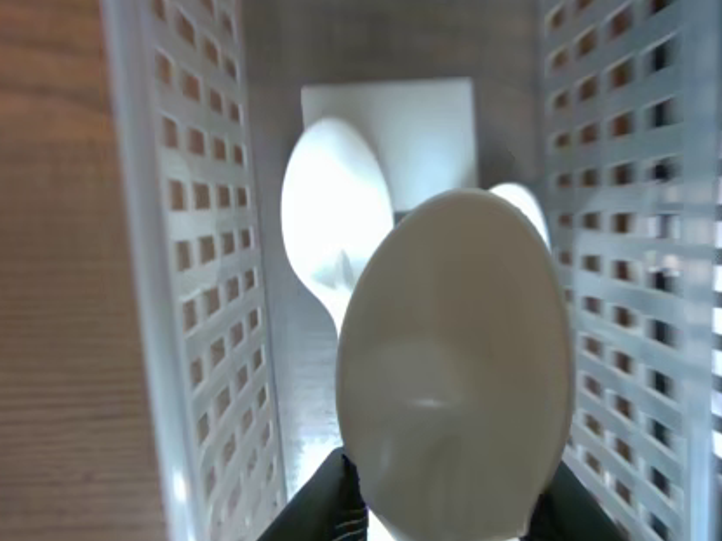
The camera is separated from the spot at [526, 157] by 8.1 inches.
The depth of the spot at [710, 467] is 5.0 inches.
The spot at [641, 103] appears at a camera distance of 5.5 inches.
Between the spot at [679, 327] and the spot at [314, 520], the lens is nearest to the spot at [314, 520].
